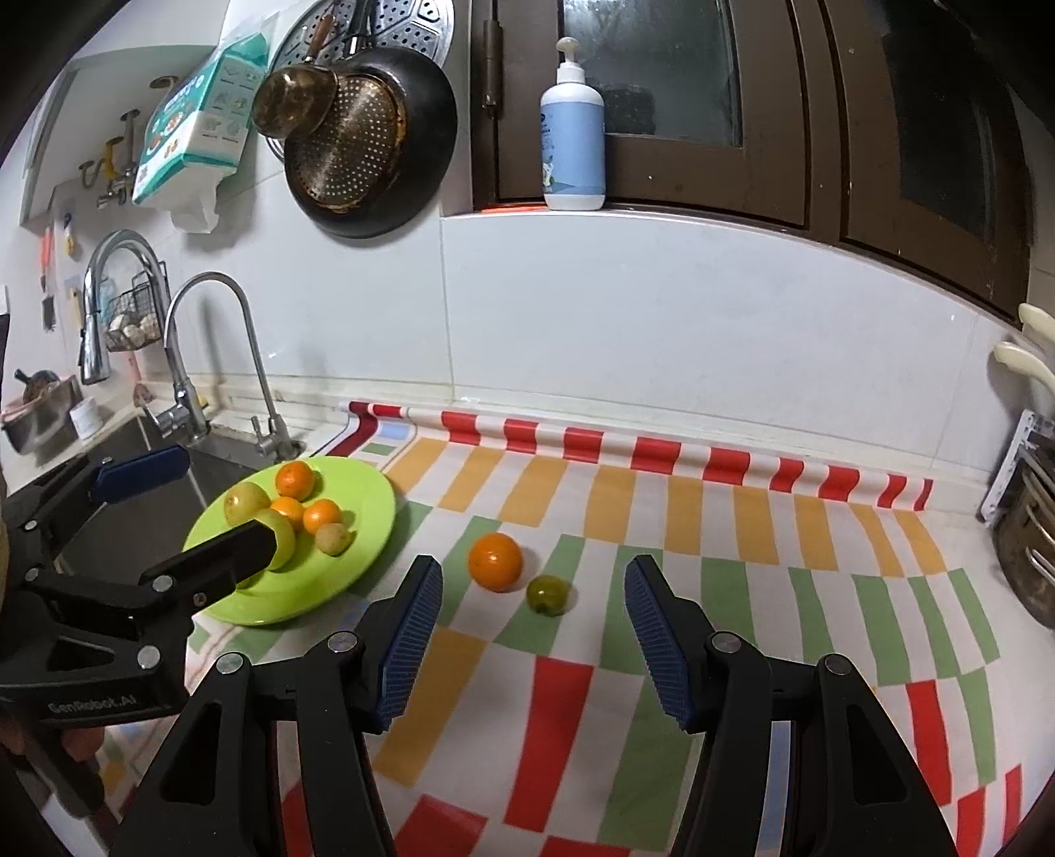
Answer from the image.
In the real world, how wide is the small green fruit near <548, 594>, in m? Maybe 0.030 meters.
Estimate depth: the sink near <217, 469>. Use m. Looks like 0.455 meters.
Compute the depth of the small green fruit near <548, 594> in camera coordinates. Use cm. Its depth is about 25.3 centimeters.
